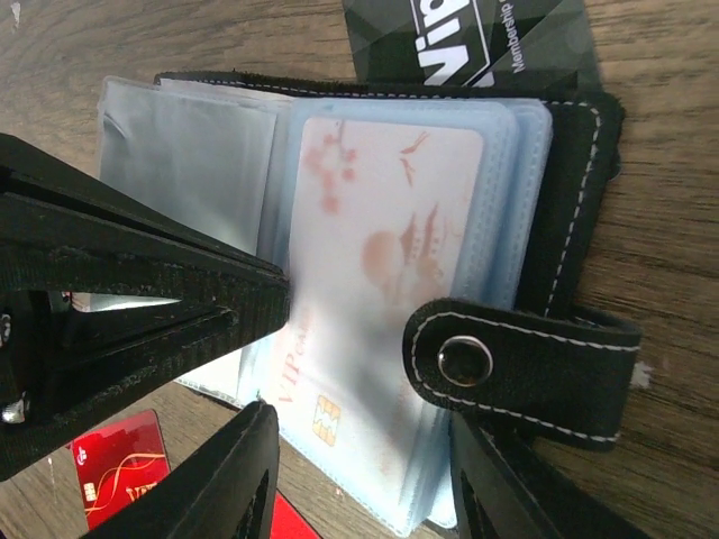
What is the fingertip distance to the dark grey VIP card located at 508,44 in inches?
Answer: 3.5
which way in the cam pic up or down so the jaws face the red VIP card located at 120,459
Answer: down
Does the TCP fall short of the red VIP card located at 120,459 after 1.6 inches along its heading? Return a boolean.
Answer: True
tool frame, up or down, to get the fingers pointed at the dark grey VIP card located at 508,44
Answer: up
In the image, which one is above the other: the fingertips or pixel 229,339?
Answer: Pixel 229,339
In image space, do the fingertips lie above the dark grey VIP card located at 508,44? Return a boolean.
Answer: False
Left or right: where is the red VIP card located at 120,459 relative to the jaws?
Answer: left
